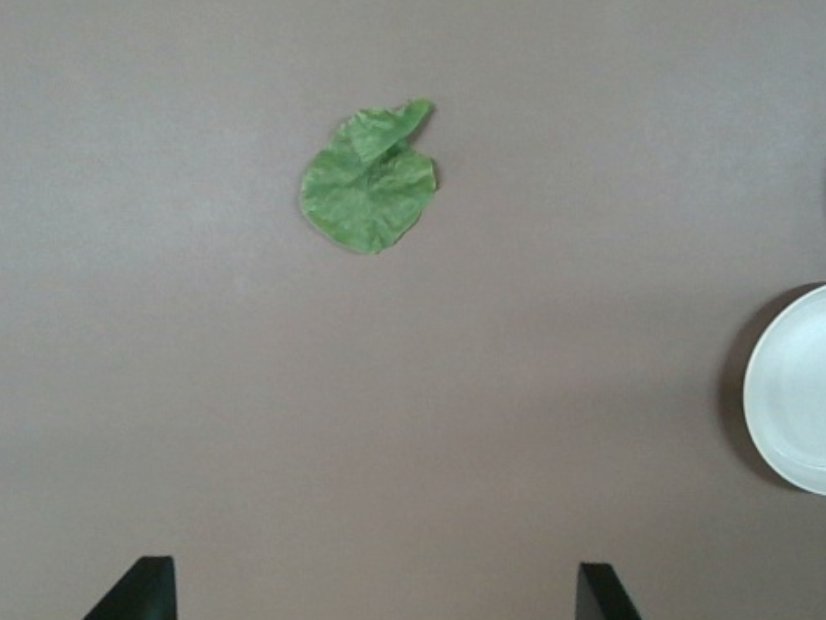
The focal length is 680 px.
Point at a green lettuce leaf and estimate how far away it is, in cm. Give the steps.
Location: (369, 187)
Opposite edges: (327, 234), (431, 110)
Size in pixels = √((431 - 327)² + (234 - 110)²) = 162 px
Physical size ≈ 14.0 cm
Distance from the camera = focal length · physical size / size in pixels = 680 · 14.0 / 162 = 58.8 cm
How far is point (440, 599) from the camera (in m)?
0.654
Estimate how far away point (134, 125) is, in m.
0.589
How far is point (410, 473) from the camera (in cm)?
63.6
